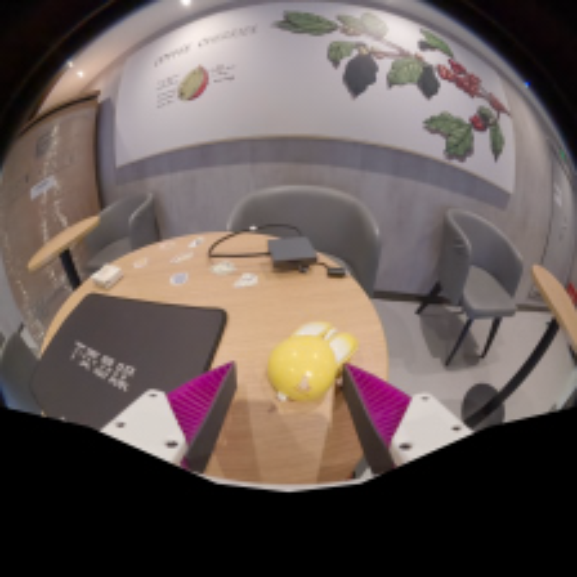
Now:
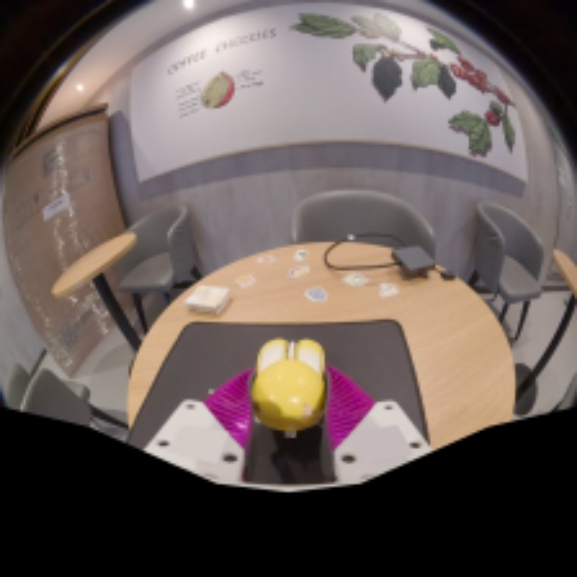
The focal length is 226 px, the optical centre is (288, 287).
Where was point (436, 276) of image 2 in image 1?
[320, 272]
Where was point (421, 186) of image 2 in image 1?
[384, 188]
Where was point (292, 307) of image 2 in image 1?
[154, 288]
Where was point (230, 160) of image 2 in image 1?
[196, 151]
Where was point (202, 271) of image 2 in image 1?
hidden
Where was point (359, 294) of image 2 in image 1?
[215, 282]
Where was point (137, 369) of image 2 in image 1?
[53, 324]
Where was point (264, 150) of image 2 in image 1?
[227, 143]
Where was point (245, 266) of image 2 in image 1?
[149, 251]
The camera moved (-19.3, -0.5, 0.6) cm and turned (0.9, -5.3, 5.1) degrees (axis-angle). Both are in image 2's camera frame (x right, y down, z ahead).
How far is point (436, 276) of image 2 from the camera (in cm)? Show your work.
Match in image 1: (320, 272)
Lens distortion: too large to triangulate
Depth by eye ~ 35.4 cm
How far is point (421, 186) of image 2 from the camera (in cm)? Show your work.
Match in image 1: (384, 188)
Lens distortion: too large to triangulate
Depth by eye ~ 110.6 cm
